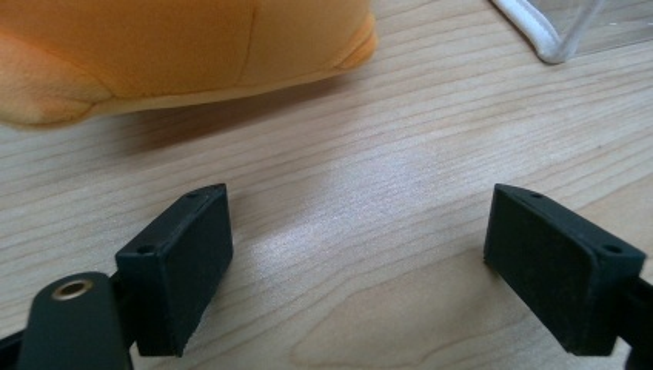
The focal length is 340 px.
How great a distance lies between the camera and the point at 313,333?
0.091m

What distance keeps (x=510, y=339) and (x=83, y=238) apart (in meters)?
0.130

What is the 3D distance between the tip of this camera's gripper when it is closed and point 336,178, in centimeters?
1.2

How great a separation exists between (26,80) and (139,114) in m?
0.061

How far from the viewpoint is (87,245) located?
4.04 inches

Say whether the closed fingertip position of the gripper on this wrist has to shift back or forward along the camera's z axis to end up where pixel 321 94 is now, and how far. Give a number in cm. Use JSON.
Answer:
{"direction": "forward", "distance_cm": 1.9}

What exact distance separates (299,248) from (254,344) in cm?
2.9

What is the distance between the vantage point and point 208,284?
0.077 m

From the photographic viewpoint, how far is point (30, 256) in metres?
0.101

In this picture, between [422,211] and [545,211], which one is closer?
[545,211]

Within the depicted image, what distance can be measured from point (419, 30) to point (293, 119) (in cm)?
7.6

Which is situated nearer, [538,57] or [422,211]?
[422,211]

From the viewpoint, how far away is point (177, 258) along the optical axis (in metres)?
0.065

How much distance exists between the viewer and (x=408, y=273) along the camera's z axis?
0.326 feet

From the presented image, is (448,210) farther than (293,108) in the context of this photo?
No

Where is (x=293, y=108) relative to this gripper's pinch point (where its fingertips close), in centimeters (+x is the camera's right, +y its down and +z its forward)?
(-2.2, -3.7, 1.6)

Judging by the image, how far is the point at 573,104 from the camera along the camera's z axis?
131mm

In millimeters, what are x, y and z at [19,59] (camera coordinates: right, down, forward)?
(-61, -25, 66)

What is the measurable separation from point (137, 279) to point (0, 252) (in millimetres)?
77

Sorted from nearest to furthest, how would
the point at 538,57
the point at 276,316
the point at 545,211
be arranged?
the point at 545,211, the point at 276,316, the point at 538,57

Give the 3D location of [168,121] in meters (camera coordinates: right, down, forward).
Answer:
(-0.060, -0.024, 0.126)

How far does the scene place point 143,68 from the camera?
0.254ft

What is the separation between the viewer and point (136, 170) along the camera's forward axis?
0.116 m

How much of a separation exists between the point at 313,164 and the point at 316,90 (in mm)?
35

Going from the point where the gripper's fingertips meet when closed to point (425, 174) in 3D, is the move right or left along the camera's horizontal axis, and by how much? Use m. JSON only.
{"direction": "right", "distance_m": 0.025}

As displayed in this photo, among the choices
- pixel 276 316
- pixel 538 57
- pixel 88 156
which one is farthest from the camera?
pixel 538 57

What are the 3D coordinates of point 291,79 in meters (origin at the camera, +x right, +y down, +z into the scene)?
(-0.011, -0.034, 0.107)
